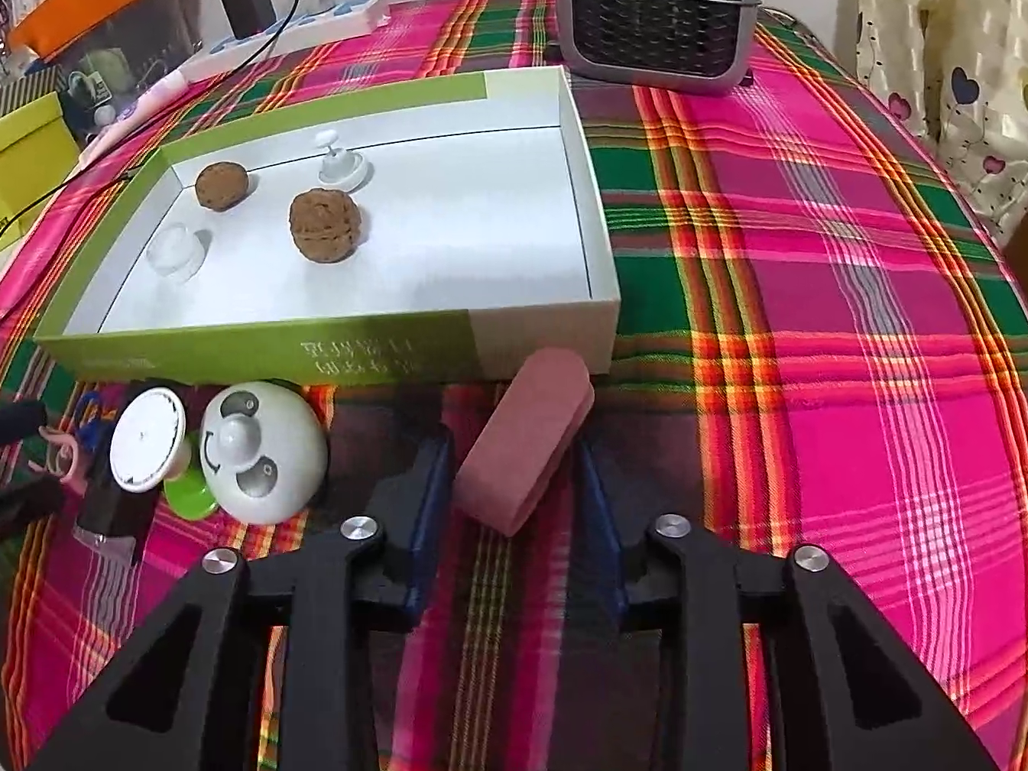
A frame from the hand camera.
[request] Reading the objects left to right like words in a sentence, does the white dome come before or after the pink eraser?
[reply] Before
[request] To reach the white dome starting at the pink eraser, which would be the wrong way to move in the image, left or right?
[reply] Right
